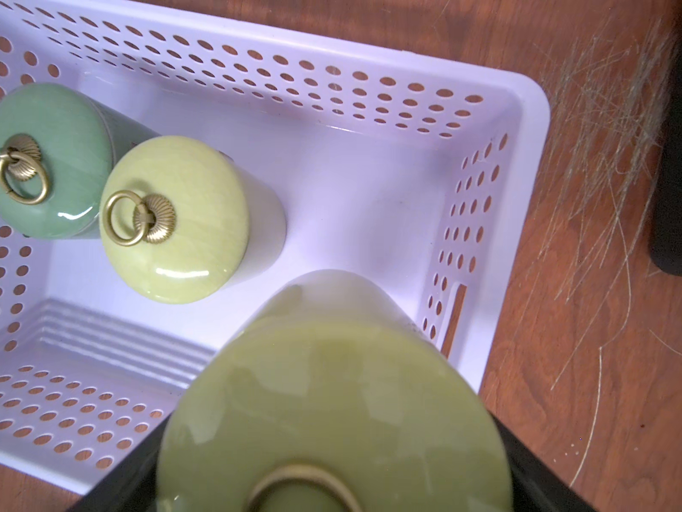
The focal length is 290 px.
Q1. Which one is more distant from the lens: the spot at pixel (x=0, y=283) or the spot at pixel (x=84, y=214)?
A1. spot at pixel (x=0, y=283)

Q2. So how far away from us is the spot at pixel (x=238, y=96) in this picture? Give it in centimeters.
A2. 20.6

Q3. depth from camera for the spot at pixel (x=447, y=263)
Give it in centimeters.
A3. 18.4

Q4. How long would a straight line from the spot at pixel (x=154, y=327) to the spot at pixel (x=0, y=283) be? Give it in centimeters.
A4. 11.0

Q5. In terms of depth, which comes first from the camera: the spot at pixel (x=154, y=327) or the spot at pixel (x=492, y=477)?
A5. spot at pixel (x=492, y=477)

Q6. What distance is there between the spot at pixel (x=627, y=144) and the spot at pixel (x=492, y=477)? Give it in centimeters.
A6. 24.1

Q7. Distance of the spot at pixel (x=627, y=144) from the lens? Give it in centimeters.
A7. 20.0

